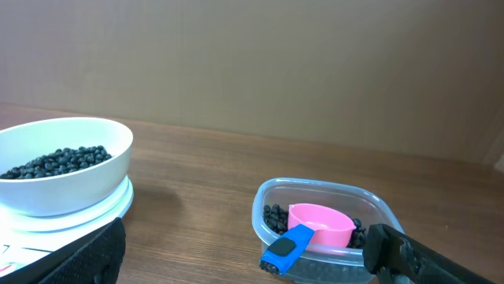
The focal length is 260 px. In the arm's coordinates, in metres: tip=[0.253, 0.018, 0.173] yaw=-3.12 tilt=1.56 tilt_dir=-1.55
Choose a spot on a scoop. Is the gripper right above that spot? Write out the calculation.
Scoop: at (327, 216)
Where the gripper would land: below the image
Error right in the image: about 0.111 m
Error up in the image: about 0.177 m
Image right, in the arm's axes = (cos(yaw), sin(yaw)) = (cos(-3.12), sin(-3.12)) = (-1.000, -0.022)
Image up, in the arm's axes = (-sin(yaw), cos(yaw)) = (0.022, -1.000)
Move = error right * image right + error up * image up = 0.111 * (-1.000, -0.022) + 0.177 * (0.022, -1.000) = (-0.107, -0.179) m
New position = tip + move = (0.253, 0.018) + (-0.107, -0.179) = (0.146, -0.161) m
Distance to move = sqrt((-0.107)^2 + (-0.179)^2) = 0.209 m
Lined up (within 0.02 m)? 0.209 >= 0.02, so no
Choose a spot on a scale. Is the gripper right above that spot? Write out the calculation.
Scale: at (34, 236)
Where the gripper would land: below the image
Error right in the image: about -0.222 m
Error up in the image: about 0.134 m
Image right, in the arm's axes = (cos(yaw), sin(yaw)) = (cos(-3.12), sin(-3.12)) = (-1.000, -0.022)
Image up, in the arm's axes = (-sin(yaw), cos(yaw)) = (0.022, -1.000)
Move = error right * image right + error up * image up = -0.222 * (-1.000, -0.022) + 0.134 * (0.022, -1.000) = (0.225, -0.129) m
New position = tip + move = (0.253, 0.018) + (0.225, -0.129) = (0.478, -0.111) m
Distance to move = sqrt(0.225^2 + (-0.129)^2) = 0.259 m
Lined up (within 0.02 m)? 0.259 >= 0.02, so no
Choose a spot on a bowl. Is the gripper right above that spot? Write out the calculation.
Bowl: at (60, 194)
Where the gripper would land: below the image
Error right in the image: about -0.186 m
Error up in the image: about 0.140 m
Image right, in the arm's axes = (cos(yaw), sin(yaw)) = (cos(-3.12), sin(-3.12)) = (-1.000, -0.022)
Image up, in the arm's axes = (-sin(yaw), cos(yaw)) = (0.022, -1.000)
Move = error right * image right + error up * image up = -0.186 * (-1.000, -0.022) + 0.140 * (0.022, -1.000) = (0.189, -0.136) m
New position = tip + move = (0.253, 0.018) + (0.189, -0.136) = (0.442, -0.118) m
Distance to move = sqrt(0.189^2 + (-0.136)^2) = 0.233 m
Lined up (within 0.02 m)? 0.233 >= 0.02, so no
